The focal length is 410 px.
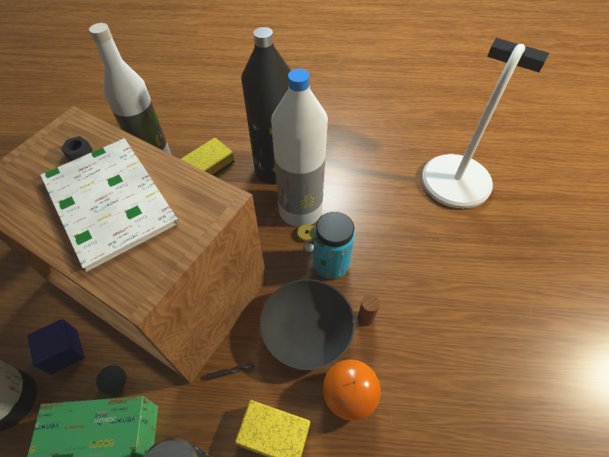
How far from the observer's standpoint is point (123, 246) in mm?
484

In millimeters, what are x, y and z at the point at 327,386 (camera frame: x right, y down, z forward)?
(32, 224, 586)

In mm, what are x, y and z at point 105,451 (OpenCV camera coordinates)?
(-257, 288, 527)

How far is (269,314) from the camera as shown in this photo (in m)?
0.682

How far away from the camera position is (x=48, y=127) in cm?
61.2

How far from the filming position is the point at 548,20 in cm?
121.8

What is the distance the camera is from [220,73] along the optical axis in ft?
3.564

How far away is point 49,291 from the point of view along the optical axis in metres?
0.731

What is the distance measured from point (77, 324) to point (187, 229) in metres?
0.348

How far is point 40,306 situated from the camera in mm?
715

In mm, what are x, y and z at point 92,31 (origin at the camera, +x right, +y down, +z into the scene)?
(-343, -320, 661)

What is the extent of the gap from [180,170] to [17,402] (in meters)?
0.417

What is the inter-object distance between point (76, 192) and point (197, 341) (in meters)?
0.262

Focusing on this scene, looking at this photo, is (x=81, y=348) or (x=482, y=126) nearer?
(x=81, y=348)

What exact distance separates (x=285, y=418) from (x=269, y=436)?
0.031 m

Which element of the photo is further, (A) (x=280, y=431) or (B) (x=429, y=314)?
(B) (x=429, y=314)

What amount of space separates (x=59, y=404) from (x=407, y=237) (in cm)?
62.6

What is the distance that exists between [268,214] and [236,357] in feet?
0.945

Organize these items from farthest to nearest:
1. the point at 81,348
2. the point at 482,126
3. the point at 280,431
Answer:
the point at 482,126, the point at 81,348, the point at 280,431

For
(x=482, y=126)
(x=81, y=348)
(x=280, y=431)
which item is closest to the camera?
(x=280, y=431)

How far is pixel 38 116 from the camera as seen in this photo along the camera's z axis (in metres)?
0.994

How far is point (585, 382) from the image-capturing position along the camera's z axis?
0.646 metres
